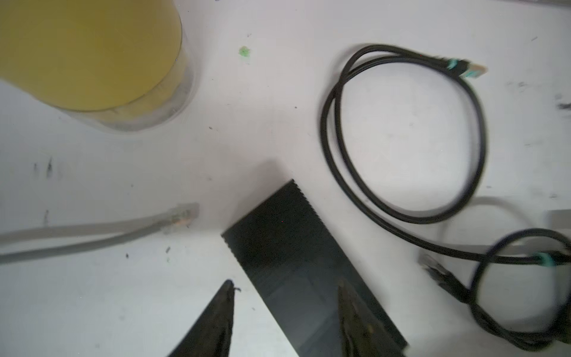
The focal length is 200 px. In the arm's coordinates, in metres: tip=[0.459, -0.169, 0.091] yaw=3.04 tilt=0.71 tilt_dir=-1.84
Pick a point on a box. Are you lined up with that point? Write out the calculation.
Box: at (290, 247)
Where the gripper would land, going straight down: (271, 268)
Gap right in the picture ≈ 0.014 m
Gap up in the picture ≈ 0.012 m
Picture right, in the arm's axes = (cos(yaw), sin(yaw)) = (cos(3.04), sin(3.04)) = (-0.995, 0.101)
Picture up, in the arm's axes = (-sin(yaw), cos(yaw)) = (-0.101, -0.995)
Move = gap right * picture right + gap up * picture up = 0.014 * (-0.995, 0.101) + 0.012 * (-0.101, -0.995) = (-0.015, -0.011) m
Target = tip + move = (0.459, -0.169) + (-0.015, -0.011) = (0.444, -0.180) m
Distance to move = sqrt((-0.015)^2 + (-0.011)^2) = 0.019 m
Lined up (within 0.02 m)? 0.019 < 0.02, so yes
